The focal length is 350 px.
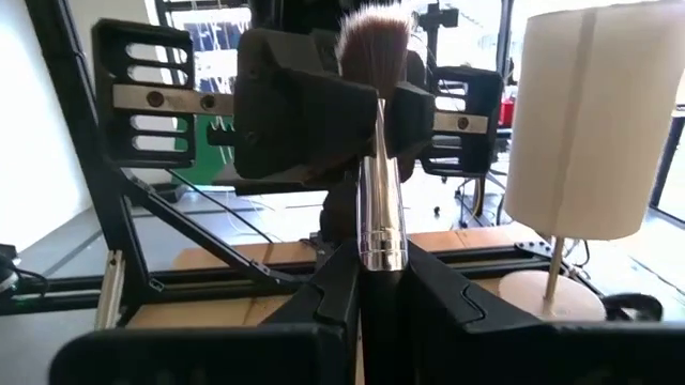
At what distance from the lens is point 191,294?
0.586m

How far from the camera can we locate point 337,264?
0.084 metres

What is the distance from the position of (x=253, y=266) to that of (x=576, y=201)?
46.5 centimetres

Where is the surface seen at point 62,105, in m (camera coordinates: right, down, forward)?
(-0.376, -0.116, 0.452)

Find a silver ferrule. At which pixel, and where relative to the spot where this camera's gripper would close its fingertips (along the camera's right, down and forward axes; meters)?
(382, 218), offset (-0.002, -0.012, -0.019)

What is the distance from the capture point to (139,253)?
55.9 centimetres

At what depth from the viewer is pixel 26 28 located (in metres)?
2.646

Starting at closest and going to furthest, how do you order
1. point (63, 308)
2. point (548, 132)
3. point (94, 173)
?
point (548, 132) → point (94, 173) → point (63, 308)

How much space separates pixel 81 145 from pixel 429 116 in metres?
0.548

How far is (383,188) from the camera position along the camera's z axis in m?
0.092

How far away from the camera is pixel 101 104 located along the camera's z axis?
135 millimetres

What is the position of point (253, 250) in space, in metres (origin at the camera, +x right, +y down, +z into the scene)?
(-0.198, 0.117, 0.718)

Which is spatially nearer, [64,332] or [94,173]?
[94,173]

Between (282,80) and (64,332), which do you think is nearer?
(282,80)

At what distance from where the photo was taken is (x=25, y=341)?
1.715ft

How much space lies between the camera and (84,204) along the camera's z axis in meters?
3.239

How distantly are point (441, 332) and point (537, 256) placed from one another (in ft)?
2.152

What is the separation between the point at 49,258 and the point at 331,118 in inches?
130.40
